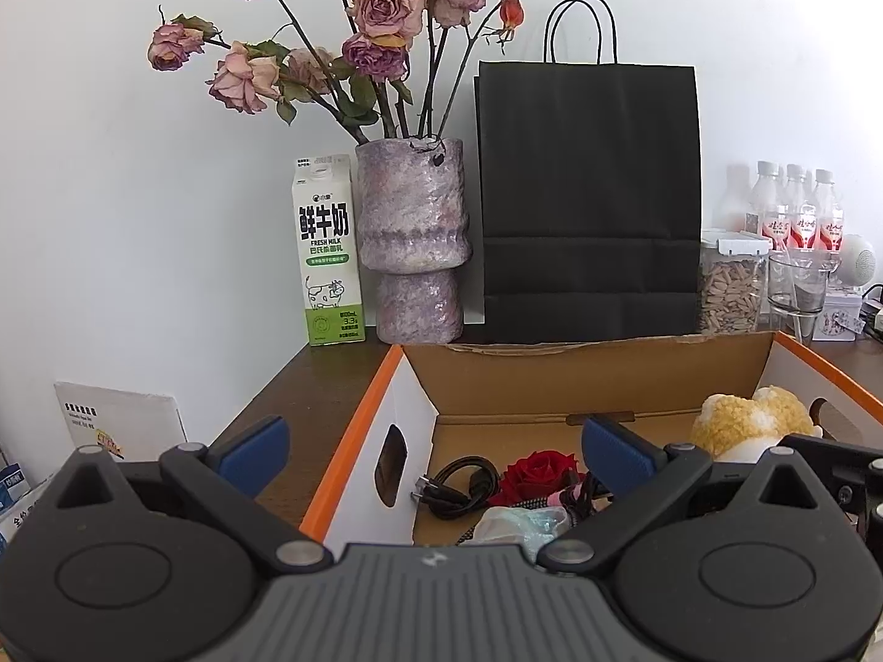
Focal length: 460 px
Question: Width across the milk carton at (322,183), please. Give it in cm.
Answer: I'd say 7.0 cm.

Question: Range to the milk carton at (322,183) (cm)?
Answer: It's 52.1 cm away.

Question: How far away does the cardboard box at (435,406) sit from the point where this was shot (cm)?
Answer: Its depth is about 36.7 cm.

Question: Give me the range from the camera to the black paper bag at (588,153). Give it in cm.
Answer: The black paper bag at (588,153) sits about 46.6 cm away.

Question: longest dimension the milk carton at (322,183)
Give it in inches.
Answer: Maybe 9.1 in.

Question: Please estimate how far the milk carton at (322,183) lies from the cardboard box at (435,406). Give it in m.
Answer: About 0.304 m apart.

